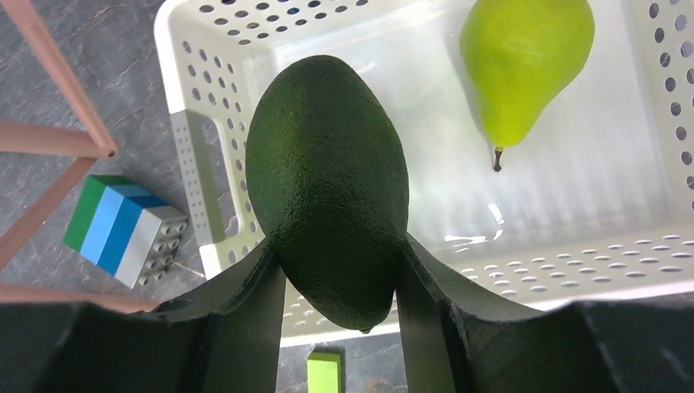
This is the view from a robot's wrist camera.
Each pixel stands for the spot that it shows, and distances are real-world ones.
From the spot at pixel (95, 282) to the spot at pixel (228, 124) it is 214 mm.
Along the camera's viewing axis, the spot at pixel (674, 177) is 215 mm out.
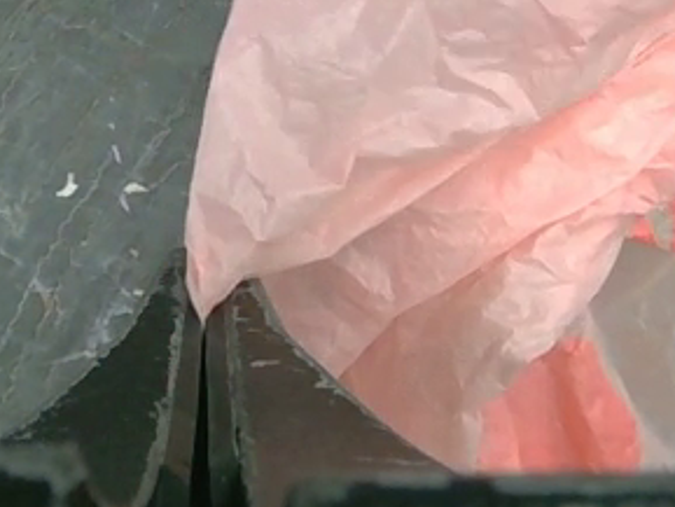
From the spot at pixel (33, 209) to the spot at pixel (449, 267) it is 247 mm.
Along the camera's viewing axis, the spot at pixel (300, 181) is 139 mm out.
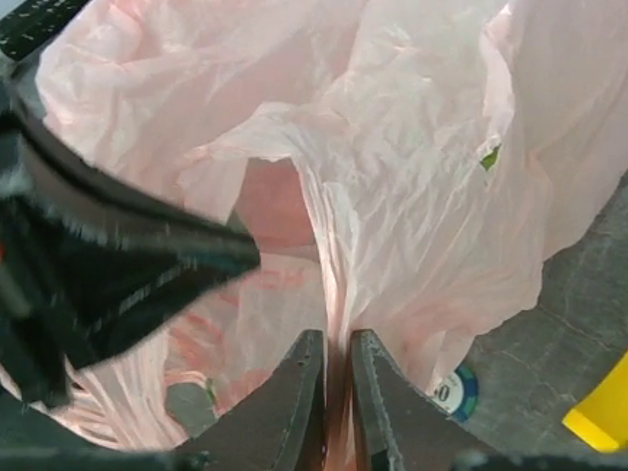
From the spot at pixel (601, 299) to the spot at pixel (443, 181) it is 160 mm.
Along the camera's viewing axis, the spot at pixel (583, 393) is 291 mm out.
